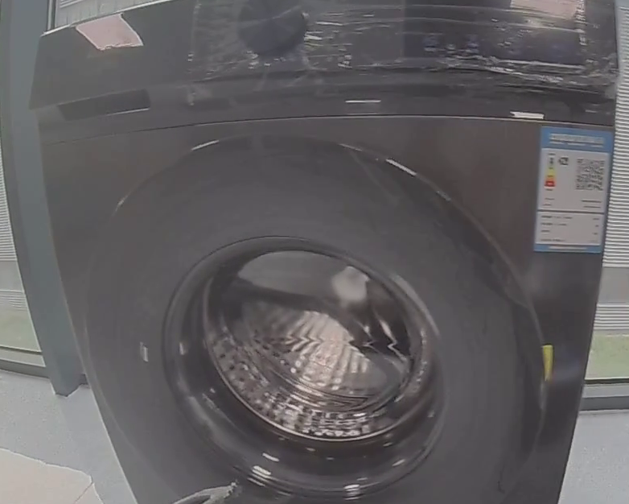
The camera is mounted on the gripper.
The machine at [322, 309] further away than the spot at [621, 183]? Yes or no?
No.

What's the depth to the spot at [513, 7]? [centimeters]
From the lens, the spot at [513, 7] is about 28.7 cm away.

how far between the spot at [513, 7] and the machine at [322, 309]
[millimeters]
The actual distance between the spot at [513, 7] and the machine at [322, 309] is close to 324 mm.

